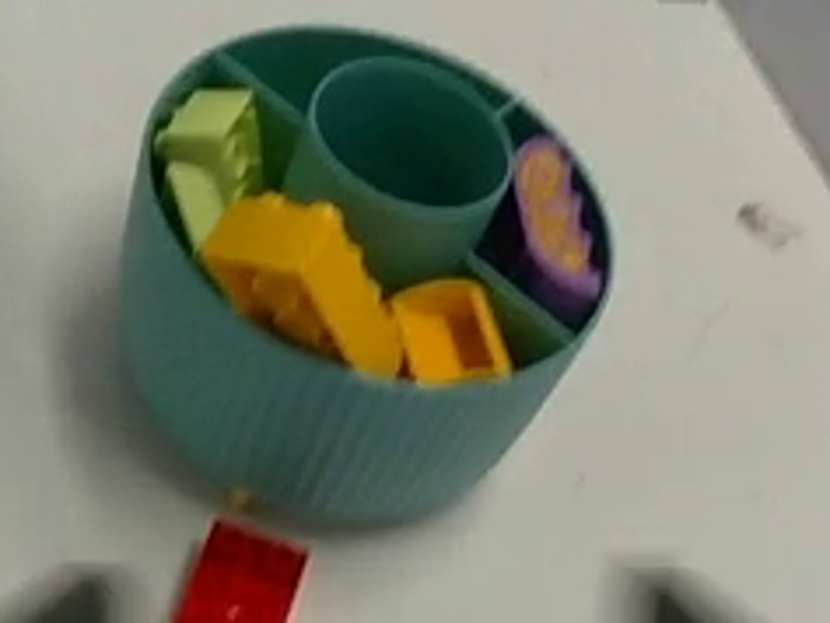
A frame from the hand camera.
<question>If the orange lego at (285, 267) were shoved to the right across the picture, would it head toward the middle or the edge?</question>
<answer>The middle</answer>
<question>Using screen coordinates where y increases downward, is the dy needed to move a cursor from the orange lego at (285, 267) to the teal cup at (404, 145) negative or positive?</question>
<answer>Negative</answer>
